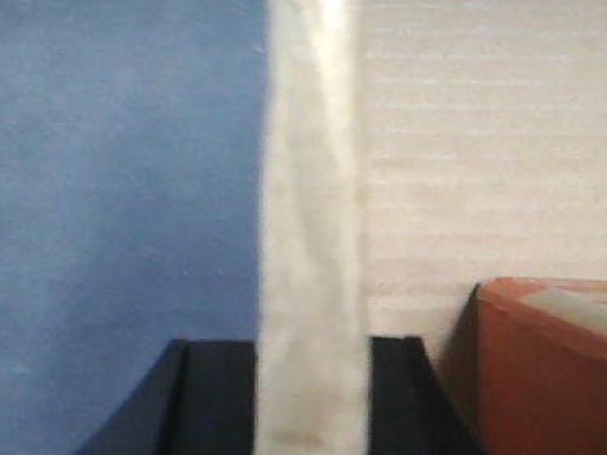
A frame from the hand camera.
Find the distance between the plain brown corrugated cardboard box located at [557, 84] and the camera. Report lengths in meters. About 0.258 m from the camera.
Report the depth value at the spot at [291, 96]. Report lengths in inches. Roughly 2.7 in.
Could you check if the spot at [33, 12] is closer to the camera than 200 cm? Yes.
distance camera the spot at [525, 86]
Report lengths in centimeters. 25.6 cm or so.
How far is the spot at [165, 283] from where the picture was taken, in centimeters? About 57.6 cm.
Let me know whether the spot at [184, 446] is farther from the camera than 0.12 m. No.
